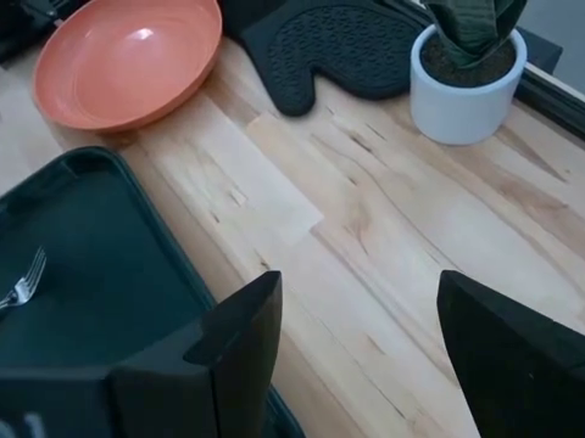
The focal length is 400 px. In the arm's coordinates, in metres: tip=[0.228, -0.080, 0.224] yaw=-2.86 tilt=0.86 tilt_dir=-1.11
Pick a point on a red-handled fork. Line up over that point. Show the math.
Red-handled fork: pixel (20, 296)
Going straight down, the gripper lands at: (394, 379)
Gap right in the image ≈ -0.366 m
Gap up in the image ≈ 0.082 m
Image right, in the arm's axes = (cos(yaw), sin(yaw)) = (cos(-2.86), sin(-2.86)) = (-0.961, -0.278)
Image up, in the arm's axes = (-sin(yaw), cos(yaw)) = (0.278, -0.961)
Move = gap right * image right + gap up * image up = -0.366 * (-0.961, -0.278) + 0.082 * (0.278, -0.961) = (0.375, 0.023) m
Target = tip + move = (0.228, -0.080) + (0.375, 0.023) = (0.603, -0.057) m
Distance to move = sqrt(0.375^2 + 0.023^2) = 0.376 m
Lined up already (within 0.02 m)? 0.376 >= 0.02, so no
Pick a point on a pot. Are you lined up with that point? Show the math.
Pot: pixel (458, 114)
Going straight down, the gripper lands at: (394, 379)
Gap right in the image ≈ 0.076 m
Gap up in the image ≈ 0.213 m
Image right, in the arm's axes = (cos(yaw), sin(yaw)) = (cos(-2.86), sin(-2.86)) = (-0.961, -0.278)
Image up, in the arm's axes = (-sin(yaw), cos(yaw)) = (0.278, -0.961)
Move = gap right * image right + gap up * image up = 0.076 * (-0.961, -0.278) + 0.213 * (0.278, -0.961) = (-0.014, -0.226) m
Target = tip + move = (0.228, -0.080) + (-0.014, -0.226) = (0.214, -0.306) m
Distance to move = sqrt((-0.014)^2 + (-0.226)^2) = 0.226 m
Lined up (within 0.02 m)? 0.226 >= 0.02, so no
